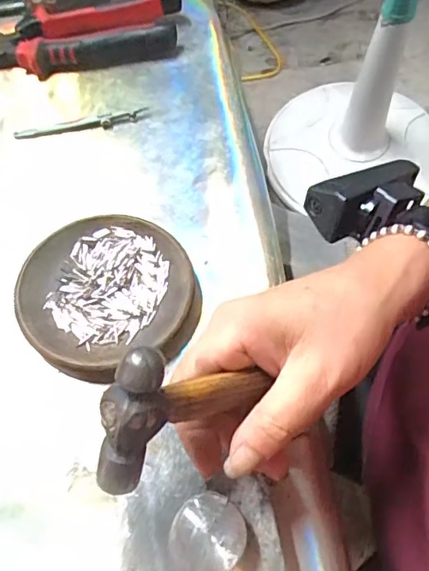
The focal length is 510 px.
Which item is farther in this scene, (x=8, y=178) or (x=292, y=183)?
(x=292, y=183)

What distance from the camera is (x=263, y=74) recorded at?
122.1 cm

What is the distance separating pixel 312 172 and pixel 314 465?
79.0 cm

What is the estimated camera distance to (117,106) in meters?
0.427

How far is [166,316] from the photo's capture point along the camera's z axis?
0.337 m

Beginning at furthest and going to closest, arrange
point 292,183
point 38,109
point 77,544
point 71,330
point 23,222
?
point 292,183 > point 38,109 > point 23,222 > point 71,330 > point 77,544

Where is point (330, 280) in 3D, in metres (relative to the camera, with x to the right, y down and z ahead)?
(0.055, -0.002, 0.243)

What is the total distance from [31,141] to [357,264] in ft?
0.949

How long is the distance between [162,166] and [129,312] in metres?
0.131

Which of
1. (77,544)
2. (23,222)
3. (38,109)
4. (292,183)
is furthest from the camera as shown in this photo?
(292,183)

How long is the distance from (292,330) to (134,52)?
13.02 inches

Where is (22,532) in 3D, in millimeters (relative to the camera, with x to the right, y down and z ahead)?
(-107, 138, 288)

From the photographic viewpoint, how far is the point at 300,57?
4.089ft

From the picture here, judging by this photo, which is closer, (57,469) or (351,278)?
(351,278)

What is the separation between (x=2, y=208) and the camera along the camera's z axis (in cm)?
38.8

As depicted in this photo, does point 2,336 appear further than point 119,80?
No

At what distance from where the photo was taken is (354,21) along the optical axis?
1.337 metres

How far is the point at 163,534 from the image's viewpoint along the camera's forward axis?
0.835 ft

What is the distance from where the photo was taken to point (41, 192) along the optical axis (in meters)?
0.398

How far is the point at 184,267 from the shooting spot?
13.77 inches

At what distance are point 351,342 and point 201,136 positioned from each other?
25.0cm

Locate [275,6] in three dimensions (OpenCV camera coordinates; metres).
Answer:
(0.155, -0.713, 1.311)

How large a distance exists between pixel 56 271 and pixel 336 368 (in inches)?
8.40
